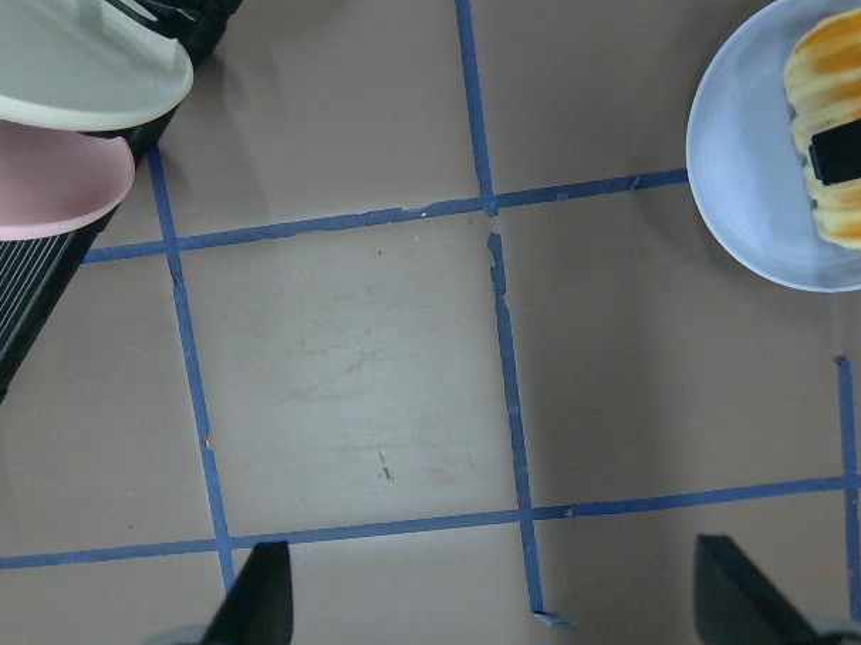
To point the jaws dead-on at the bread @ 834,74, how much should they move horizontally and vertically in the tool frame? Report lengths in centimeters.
Right 23.2 centimeters, then up 17.9 centimeters
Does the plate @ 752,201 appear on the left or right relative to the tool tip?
Right
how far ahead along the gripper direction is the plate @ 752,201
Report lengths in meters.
0.313 meters
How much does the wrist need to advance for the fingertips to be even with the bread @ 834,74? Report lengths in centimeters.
26.9 centimeters
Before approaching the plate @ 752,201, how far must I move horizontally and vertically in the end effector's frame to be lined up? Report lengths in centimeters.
Right 20.5 centimeters, then up 10.4 centimeters
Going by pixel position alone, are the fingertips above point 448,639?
Yes
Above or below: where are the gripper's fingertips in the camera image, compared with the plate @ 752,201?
Below
